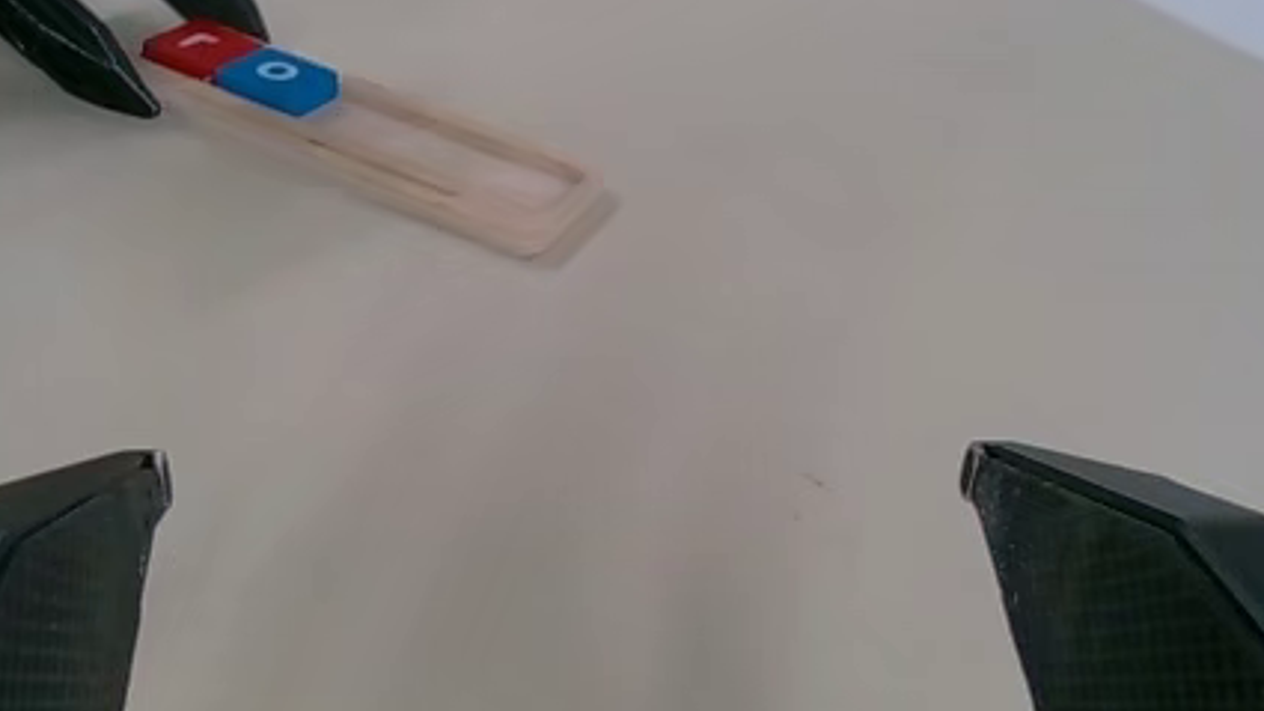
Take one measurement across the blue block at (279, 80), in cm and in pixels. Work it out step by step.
Actual size: about 3.8 cm
Endpoints: (234, 63), (334, 101)
Size in the image = sqrt((334 - 234)^2 + (101 - 63)^2) = 107 px
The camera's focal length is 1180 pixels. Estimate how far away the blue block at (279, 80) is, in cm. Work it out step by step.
Distance = focal length * actual size / size in the image = 1180 * 3.8 / 107 = 41.9 cm
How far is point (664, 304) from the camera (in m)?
0.350
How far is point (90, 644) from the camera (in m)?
0.083
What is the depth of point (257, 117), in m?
0.404
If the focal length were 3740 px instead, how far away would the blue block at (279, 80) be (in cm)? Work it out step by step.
Distance = focal length * actual size / size in the image = 3740 * 3.8 / 107 = 132.8 cm
